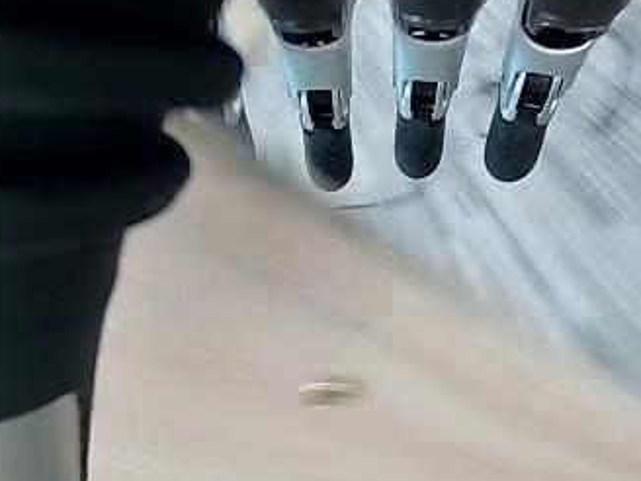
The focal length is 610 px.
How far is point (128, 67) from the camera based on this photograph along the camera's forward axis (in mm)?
59

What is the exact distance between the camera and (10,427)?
69mm

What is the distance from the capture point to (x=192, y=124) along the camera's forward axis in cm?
15.6

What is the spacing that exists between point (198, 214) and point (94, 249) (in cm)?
9.2

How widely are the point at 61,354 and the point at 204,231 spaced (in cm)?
9.1

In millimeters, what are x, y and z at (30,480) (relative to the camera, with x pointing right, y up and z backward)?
(-36, -30, -73)

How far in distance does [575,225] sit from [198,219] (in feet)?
2.845

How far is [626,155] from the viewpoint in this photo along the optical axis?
36.34 inches

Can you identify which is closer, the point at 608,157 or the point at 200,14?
the point at 200,14

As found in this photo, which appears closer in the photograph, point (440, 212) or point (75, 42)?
point (75, 42)

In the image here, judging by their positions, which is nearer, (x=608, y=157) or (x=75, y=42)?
(x=75, y=42)

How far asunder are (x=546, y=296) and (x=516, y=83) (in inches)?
31.32

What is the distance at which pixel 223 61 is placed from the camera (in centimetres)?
7.0

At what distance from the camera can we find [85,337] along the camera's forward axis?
0.242ft

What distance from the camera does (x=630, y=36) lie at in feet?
3.358

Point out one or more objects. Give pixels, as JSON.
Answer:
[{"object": "small metal fitting", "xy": [327, 392]}]

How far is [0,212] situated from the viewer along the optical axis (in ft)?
0.186

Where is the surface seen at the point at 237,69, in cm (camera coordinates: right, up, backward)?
(-0.9, 1.9, -7.3)
